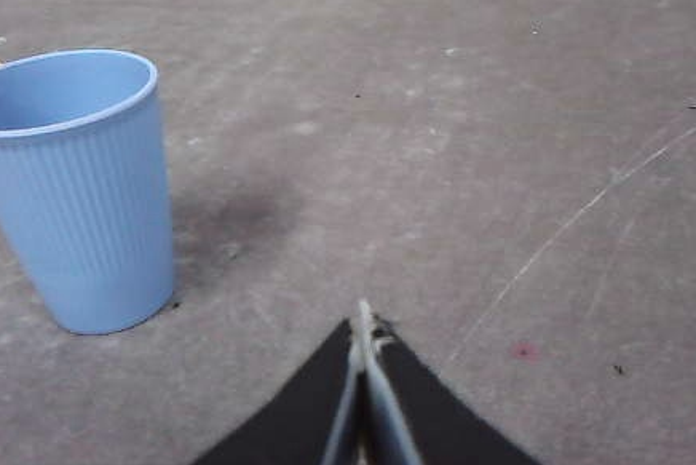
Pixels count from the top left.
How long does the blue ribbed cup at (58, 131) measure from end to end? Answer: It's 0.120 meters long.
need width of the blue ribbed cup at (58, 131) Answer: The blue ribbed cup at (58, 131): about 0.070 meters.
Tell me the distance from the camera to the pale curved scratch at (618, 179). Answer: It's about 0.398 meters away.
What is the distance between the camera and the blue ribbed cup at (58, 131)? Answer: The depth is 0.254 meters.
